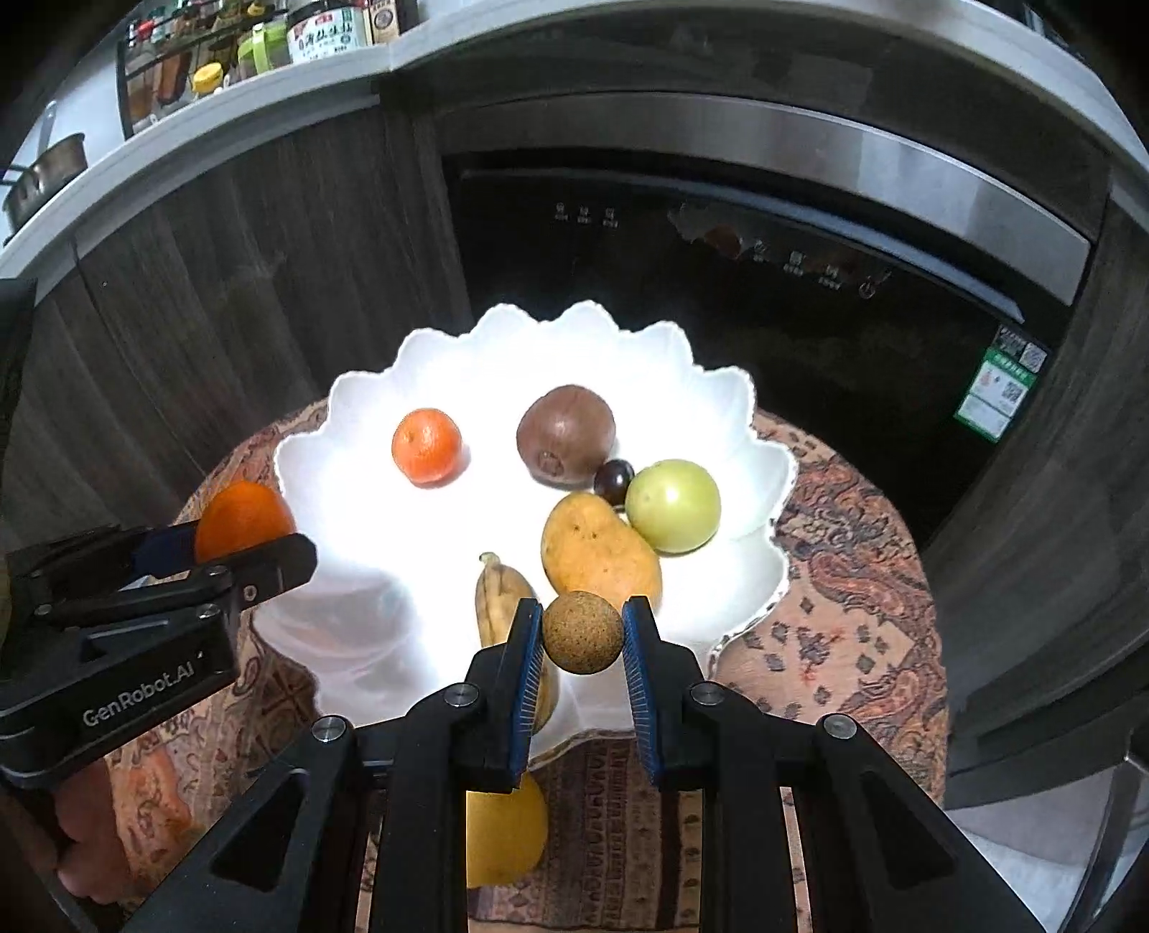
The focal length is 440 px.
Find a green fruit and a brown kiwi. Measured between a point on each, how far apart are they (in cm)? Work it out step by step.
Green fruit: pixel (673, 506), depth ≈ 20.6 cm
Brown kiwi: pixel (566, 432), depth ≈ 23.8 cm
Gap in the image plane ≈ 6.4 cm
Depth gap = 23.8 - 20.6 = 3.2 cm
Straight-line distance = sqrt(gap in the image plane^2 + depth gap^2) = sqrt(6.4^2 + 3.2^2) = 7.2 cm
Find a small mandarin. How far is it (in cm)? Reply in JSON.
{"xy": [426, 446], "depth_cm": 25.7}
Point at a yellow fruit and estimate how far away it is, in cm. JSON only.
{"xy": [502, 832], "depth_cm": 12.3}
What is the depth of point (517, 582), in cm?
20.9
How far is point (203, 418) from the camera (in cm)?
34.6
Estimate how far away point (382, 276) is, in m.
0.454
